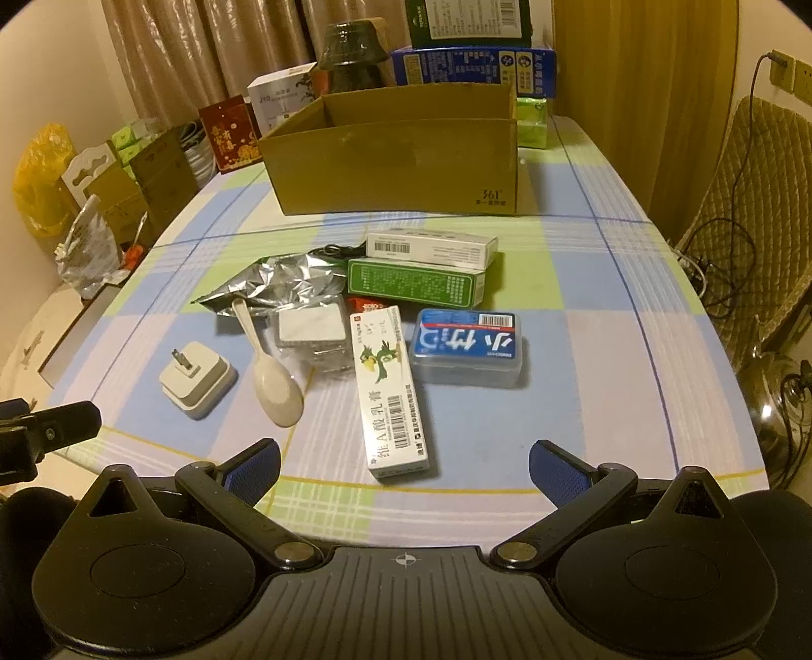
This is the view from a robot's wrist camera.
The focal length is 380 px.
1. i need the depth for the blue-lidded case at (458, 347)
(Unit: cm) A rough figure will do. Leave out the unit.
28
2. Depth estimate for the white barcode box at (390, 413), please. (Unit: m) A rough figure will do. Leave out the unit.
0.25
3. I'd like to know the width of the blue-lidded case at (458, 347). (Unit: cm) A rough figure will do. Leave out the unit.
6
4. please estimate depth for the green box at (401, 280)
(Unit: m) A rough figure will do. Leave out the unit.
0.32
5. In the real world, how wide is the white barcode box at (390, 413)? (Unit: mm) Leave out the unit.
38
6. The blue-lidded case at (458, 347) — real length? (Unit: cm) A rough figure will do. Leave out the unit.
8
